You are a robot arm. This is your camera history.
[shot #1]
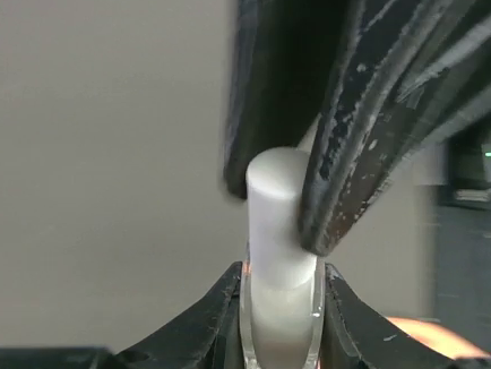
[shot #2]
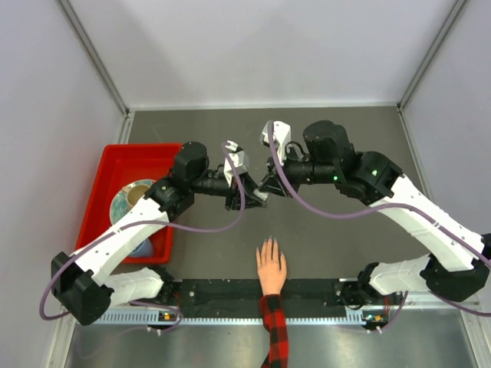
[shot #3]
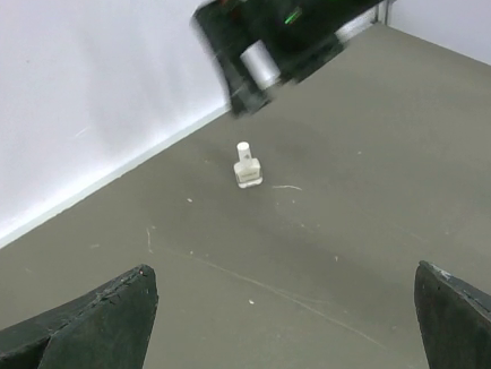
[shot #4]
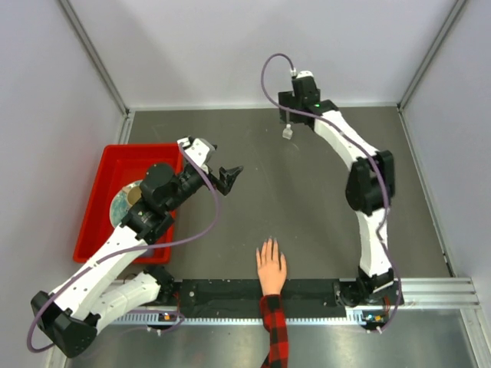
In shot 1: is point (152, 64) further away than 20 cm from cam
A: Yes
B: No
A
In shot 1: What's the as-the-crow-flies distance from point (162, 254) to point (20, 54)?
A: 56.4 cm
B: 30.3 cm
B
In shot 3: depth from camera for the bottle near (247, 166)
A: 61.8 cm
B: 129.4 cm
A
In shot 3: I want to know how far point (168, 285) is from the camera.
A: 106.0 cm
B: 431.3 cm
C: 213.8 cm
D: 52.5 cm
D
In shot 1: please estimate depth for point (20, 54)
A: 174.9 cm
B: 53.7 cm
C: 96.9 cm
B
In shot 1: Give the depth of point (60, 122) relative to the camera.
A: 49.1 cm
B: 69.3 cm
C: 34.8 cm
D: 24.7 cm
A
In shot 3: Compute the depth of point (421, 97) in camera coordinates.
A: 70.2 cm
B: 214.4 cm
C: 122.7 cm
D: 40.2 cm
A
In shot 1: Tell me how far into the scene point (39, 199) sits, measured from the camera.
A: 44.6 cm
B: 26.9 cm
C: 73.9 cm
A
